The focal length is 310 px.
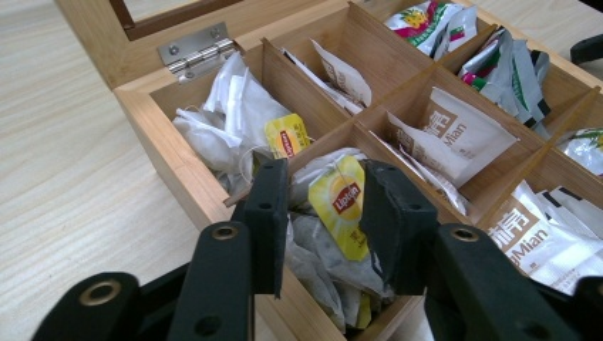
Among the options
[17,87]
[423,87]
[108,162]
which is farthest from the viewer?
[17,87]

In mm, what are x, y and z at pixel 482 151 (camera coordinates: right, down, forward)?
(100, -11, 170)

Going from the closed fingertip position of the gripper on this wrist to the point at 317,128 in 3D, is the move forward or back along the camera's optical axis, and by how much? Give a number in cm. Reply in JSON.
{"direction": "forward", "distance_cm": 5.8}

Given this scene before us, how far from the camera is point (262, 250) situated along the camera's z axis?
7.5 centimetres

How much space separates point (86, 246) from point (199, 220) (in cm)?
8.2

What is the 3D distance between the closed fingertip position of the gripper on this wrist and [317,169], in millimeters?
26

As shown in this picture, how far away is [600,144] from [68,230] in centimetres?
30.8

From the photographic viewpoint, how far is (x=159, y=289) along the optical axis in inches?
2.47

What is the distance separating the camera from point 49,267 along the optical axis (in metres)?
0.17

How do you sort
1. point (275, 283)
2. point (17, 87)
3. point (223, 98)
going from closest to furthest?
point (275, 283)
point (223, 98)
point (17, 87)

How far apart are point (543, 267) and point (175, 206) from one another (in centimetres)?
20.2

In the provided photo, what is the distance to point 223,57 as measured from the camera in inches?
6.50

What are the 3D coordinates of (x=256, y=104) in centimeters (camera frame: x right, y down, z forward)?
(-2.2, -3.3, 15.3)

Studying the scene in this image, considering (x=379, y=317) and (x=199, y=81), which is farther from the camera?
(x=199, y=81)

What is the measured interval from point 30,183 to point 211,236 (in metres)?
0.20

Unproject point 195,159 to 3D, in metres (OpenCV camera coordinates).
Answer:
(-0.044, -0.004, 0.127)

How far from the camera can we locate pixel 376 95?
0.22m

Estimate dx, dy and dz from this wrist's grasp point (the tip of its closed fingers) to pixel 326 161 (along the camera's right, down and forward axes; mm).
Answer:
(2, -12, 27)

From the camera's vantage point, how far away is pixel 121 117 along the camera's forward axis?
0.736 ft

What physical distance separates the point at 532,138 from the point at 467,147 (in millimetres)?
31

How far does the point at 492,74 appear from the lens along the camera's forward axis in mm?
179

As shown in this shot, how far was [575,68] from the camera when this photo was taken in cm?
18.9

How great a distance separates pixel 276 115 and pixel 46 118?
17.8 centimetres

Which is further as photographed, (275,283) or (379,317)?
(379,317)

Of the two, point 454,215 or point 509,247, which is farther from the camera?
point 509,247

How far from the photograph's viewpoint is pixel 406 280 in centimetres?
7.7

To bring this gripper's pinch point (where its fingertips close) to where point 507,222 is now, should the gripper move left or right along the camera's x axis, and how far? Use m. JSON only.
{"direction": "right", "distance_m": 0.090}
